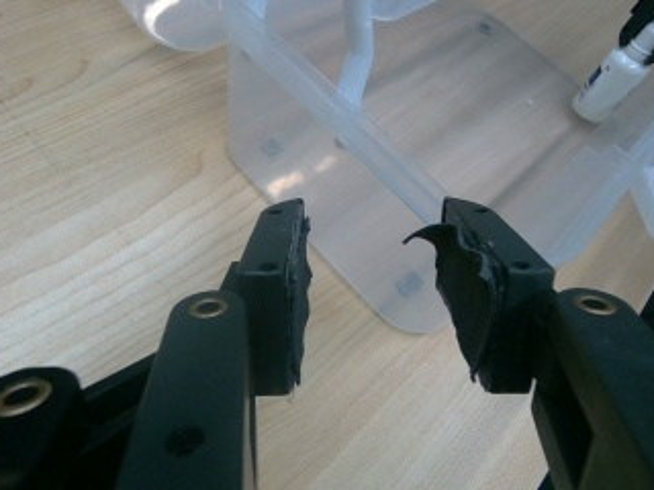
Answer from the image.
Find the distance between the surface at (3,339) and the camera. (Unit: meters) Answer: 0.197m
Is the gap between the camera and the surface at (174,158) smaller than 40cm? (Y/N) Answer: Y
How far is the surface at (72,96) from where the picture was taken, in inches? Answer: 10.4in
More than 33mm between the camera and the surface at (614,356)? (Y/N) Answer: Y
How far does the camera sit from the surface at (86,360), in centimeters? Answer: 20.1cm
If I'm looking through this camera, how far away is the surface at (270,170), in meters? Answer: 0.243m
